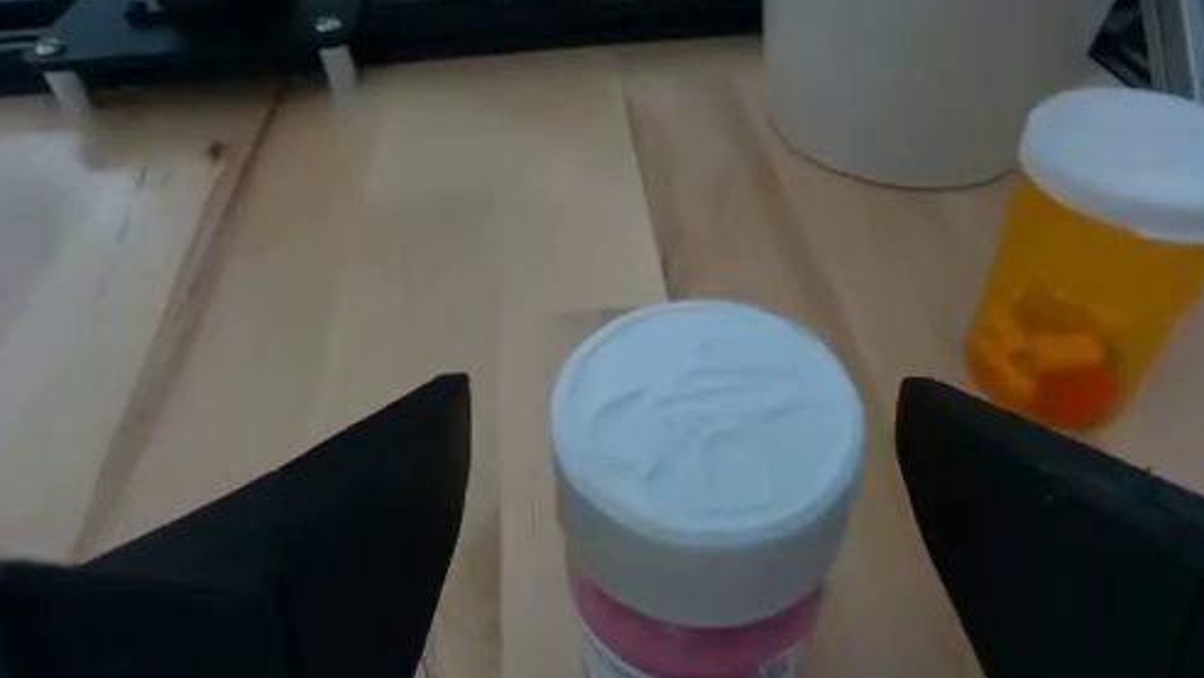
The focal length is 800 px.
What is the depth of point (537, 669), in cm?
14.8
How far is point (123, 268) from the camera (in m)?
0.244
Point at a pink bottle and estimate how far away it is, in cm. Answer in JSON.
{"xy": [701, 483], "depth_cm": 8.8}
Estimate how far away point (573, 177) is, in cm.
27.7
